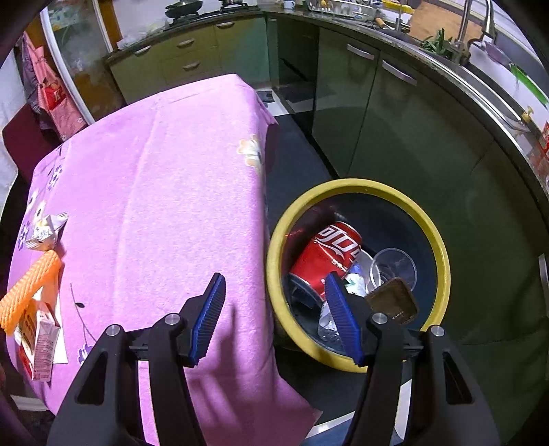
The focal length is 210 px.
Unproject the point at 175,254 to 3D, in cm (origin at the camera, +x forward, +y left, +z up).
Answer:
(17.6, 8.7, -2.5)

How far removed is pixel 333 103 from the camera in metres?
0.78

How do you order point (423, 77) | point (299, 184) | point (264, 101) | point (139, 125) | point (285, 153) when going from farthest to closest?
1. point (264, 101)
2. point (285, 153)
3. point (299, 184)
4. point (423, 77)
5. point (139, 125)

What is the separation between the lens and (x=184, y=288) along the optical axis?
6.35 inches

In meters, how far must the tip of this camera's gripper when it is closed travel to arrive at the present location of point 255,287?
0.04

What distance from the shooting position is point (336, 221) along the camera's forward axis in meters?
0.30

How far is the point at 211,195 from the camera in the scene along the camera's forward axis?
203 mm

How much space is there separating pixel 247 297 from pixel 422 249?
0.795ft

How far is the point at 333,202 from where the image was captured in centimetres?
27.3

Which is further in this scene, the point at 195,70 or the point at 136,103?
the point at 195,70

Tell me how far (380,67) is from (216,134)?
54.9cm

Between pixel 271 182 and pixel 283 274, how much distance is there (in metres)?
0.91

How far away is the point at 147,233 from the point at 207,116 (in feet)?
0.60

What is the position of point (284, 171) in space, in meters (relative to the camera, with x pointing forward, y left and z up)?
(1.121, -0.069, 0.298)

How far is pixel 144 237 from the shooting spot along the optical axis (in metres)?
0.18

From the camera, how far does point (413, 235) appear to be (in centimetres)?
24.9

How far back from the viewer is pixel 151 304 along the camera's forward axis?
15.5 cm

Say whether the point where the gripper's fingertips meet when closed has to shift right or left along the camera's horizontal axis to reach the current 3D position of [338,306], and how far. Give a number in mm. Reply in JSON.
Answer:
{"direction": "right", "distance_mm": 31}

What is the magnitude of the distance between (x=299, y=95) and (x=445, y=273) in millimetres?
1248

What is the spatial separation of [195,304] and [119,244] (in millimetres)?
160

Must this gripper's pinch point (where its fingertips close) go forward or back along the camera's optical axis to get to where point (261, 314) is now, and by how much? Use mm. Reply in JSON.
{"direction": "forward", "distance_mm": 30}

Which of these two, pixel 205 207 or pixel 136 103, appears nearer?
pixel 205 207

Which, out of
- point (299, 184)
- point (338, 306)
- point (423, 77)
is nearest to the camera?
point (338, 306)

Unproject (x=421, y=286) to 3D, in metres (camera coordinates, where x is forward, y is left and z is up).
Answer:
(0.231, -0.206, -0.082)

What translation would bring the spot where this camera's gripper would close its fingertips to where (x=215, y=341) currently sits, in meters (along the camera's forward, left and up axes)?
(0.012, 0.044, -0.051)

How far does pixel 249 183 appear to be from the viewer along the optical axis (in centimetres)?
20.9

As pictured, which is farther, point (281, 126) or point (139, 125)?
point (281, 126)
